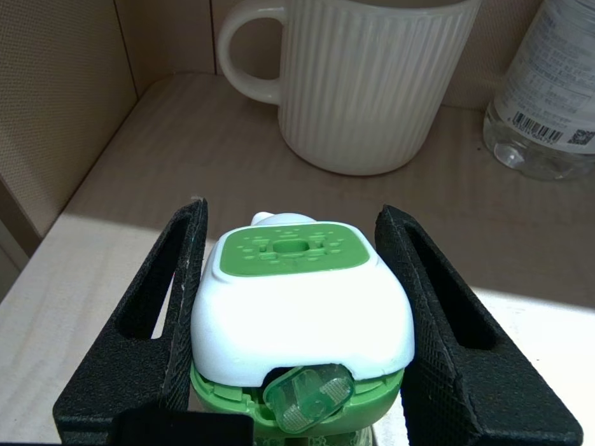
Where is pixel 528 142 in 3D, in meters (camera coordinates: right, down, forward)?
(0.130, -0.045, 0.248)

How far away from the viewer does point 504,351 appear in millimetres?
83

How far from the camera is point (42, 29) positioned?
0.173m

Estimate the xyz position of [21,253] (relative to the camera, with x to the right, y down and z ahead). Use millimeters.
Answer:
(-144, 16, 202)

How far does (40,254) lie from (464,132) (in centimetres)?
26.0

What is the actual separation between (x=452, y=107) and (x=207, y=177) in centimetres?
17.8

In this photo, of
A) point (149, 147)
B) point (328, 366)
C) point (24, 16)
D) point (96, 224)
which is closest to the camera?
point (328, 366)

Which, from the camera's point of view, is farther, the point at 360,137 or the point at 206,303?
the point at 360,137

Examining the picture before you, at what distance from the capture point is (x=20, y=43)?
0.161m

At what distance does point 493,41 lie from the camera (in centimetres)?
26.0

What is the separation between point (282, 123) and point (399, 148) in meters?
0.069

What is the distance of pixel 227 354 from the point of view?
0.260ft

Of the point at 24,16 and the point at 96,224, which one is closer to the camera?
the point at 24,16

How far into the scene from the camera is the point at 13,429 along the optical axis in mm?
138

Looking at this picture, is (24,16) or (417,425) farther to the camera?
(24,16)

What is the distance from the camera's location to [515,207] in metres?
0.242

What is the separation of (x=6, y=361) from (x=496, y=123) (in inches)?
11.11

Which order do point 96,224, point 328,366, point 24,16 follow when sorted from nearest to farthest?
point 328,366 → point 24,16 → point 96,224

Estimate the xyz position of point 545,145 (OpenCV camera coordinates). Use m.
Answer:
(0.136, -0.043, 0.242)

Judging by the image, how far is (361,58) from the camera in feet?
0.632

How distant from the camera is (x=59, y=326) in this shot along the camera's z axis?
6.47 inches

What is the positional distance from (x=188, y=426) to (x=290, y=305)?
3.0 cm

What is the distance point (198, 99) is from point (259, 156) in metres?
0.068
